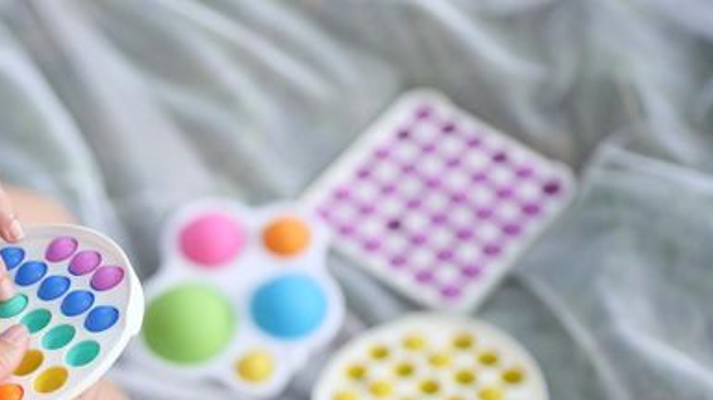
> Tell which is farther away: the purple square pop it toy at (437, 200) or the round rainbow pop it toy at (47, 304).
purple square pop it toy
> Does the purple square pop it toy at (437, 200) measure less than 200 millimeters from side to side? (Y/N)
Y.
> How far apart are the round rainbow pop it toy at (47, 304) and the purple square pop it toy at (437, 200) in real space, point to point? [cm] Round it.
36
